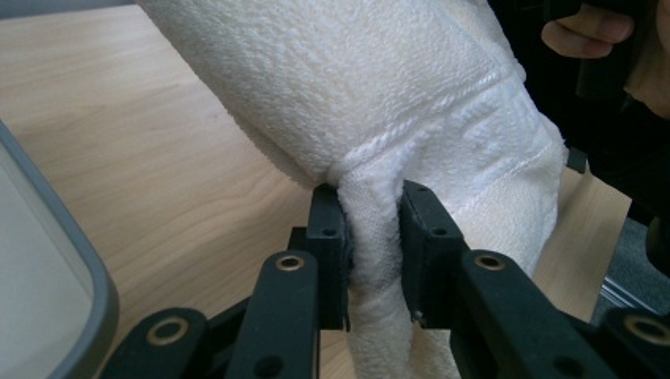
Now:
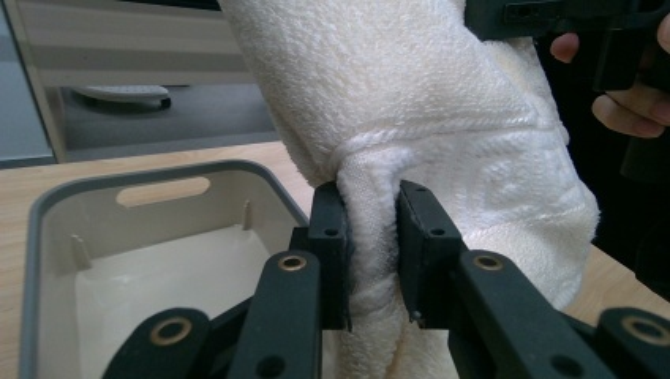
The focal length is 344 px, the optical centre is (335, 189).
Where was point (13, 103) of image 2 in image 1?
out of view
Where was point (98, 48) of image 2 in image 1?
out of view
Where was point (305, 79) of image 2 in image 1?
moved
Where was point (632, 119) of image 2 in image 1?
moved
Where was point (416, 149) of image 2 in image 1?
moved
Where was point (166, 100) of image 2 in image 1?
out of view
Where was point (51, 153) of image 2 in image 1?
out of view
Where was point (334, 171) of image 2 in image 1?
moved
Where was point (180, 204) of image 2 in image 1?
out of view
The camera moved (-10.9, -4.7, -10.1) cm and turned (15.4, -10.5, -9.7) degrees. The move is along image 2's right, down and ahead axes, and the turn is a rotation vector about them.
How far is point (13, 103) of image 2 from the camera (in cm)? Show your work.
Same point in image 1: out of view, so can't triangulate
Depth by eye ~ 108.2 cm
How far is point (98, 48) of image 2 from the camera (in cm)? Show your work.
Same point in image 1: out of view, so can't triangulate
Depth by eye ~ 114.0 cm
